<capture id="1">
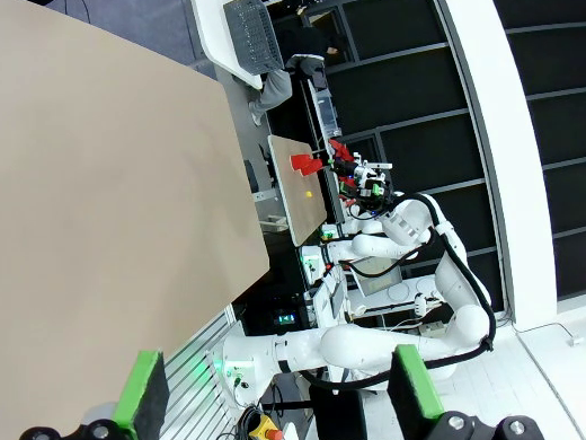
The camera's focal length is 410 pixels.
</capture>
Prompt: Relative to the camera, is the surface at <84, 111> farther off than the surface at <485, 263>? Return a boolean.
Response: false

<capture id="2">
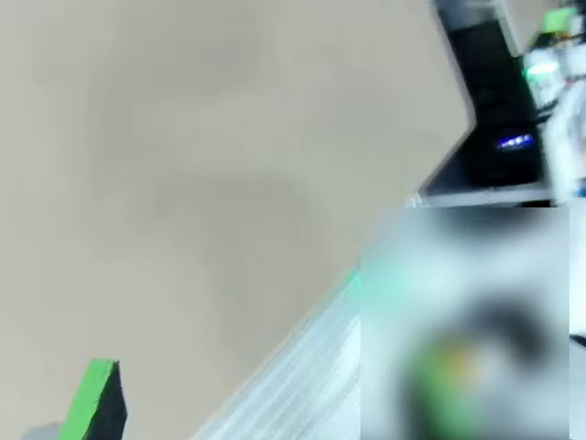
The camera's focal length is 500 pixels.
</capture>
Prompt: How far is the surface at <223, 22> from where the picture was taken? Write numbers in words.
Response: fifty-two centimetres

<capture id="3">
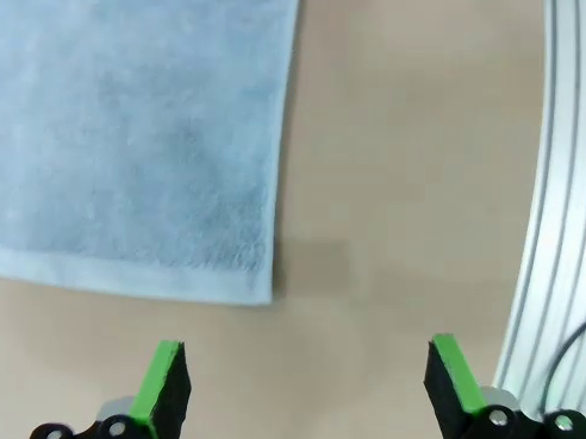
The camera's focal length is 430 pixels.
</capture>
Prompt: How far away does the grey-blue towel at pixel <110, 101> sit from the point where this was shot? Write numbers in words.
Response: twenty-four centimetres

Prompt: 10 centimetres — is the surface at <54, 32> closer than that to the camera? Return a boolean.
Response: false

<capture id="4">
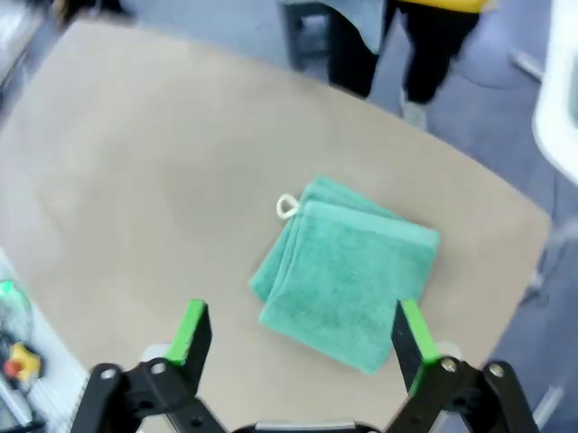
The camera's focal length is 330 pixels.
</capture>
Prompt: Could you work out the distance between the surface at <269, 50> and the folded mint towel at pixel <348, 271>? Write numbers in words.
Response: one hundred fifty-one centimetres

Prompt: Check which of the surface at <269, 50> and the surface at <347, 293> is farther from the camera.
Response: the surface at <269, 50>

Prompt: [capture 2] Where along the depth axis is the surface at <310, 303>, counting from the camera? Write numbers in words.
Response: sixty centimetres

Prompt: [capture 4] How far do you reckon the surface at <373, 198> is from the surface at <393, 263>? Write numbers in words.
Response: nine centimetres

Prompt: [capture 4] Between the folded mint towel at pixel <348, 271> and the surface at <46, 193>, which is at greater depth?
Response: the surface at <46, 193>

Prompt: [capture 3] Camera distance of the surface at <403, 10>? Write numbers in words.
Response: twenty-two centimetres

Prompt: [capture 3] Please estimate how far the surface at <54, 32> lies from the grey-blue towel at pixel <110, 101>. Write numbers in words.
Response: seven centimetres

